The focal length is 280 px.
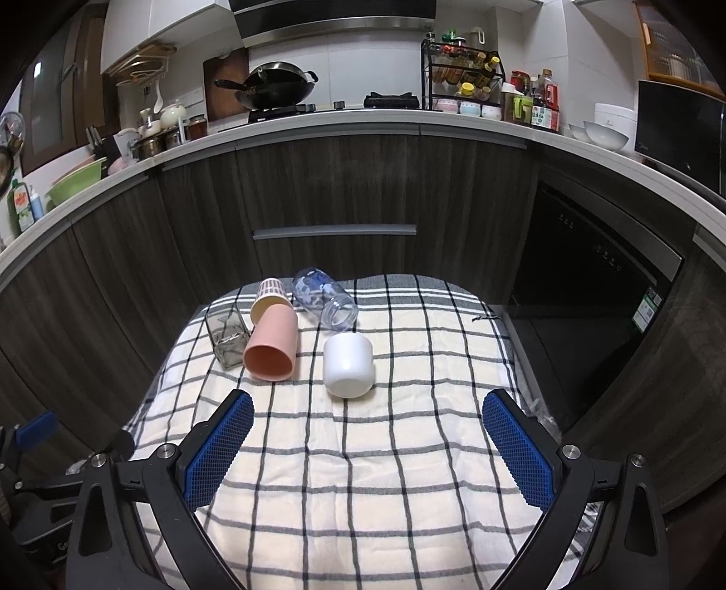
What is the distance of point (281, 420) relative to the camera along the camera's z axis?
33.4cm

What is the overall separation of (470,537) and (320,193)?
93.3 cm

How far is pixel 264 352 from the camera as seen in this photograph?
38.5 cm

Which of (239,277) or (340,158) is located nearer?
(340,158)

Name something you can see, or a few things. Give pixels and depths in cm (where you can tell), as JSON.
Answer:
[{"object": "cloth", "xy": [363, 454], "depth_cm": 29.8}, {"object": "cream patterned cup", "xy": [270, 295], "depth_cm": 42.9}, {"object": "pink cup", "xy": [272, 347]}, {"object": "black oven", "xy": [590, 282], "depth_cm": 52.8}, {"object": "clear blue-printed glass", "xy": [325, 297]}, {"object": "wok", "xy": [277, 86], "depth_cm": 73.7}]

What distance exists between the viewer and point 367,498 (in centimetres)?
25.5

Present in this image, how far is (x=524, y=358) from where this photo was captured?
90.4 cm

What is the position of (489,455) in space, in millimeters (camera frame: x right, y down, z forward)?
(147, 172, 282)

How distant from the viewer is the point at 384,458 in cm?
29.3

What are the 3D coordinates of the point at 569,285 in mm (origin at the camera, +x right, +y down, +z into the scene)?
(560, -74, 624)

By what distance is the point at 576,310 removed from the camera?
1.957 feet

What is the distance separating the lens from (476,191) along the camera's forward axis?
2.655 feet

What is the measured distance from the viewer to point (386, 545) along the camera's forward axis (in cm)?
21.0

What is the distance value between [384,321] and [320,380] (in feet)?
0.505

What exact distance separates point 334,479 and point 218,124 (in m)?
1.629

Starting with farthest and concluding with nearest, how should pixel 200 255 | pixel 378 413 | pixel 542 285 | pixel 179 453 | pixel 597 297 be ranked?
1. pixel 200 255
2. pixel 542 285
3. pixel 597 297
4. pixel 378 413
5. pixel 179 453

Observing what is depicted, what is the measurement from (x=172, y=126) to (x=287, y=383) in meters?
1.481

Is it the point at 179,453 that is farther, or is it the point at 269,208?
the point at 269,208
